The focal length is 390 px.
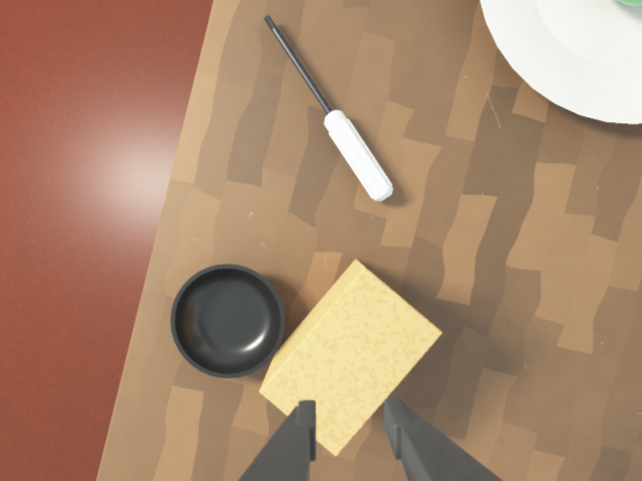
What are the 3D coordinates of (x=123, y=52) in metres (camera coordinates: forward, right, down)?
(1.113, -0.565, -0.539)

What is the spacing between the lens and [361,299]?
212 millimetres

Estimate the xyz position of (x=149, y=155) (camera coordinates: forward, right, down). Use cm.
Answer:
(111.8, -49.2, -24.4)

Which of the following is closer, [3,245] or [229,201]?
[229,201]

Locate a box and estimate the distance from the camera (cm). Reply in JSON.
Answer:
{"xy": [348, 355], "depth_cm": 21.3}

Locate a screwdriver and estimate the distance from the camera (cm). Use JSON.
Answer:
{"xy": [343, 133], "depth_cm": 26.4}

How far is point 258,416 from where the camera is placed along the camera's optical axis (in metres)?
0.28

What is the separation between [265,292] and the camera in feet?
0.89

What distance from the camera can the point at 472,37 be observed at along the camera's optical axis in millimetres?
277

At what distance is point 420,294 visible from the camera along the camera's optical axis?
28.1 cm

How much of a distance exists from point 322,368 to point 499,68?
239 mm

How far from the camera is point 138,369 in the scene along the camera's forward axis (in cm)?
28.4

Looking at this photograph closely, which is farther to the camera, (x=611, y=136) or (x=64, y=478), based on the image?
(x=64, y=478)

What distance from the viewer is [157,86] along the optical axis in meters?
1.11

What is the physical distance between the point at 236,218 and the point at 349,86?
125mm

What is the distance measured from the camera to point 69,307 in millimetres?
1130

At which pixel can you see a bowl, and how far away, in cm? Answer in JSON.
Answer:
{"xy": [228, 321], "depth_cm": 27.9}

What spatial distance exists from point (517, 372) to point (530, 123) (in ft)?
0.59

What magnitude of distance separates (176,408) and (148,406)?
2.0 centimetres
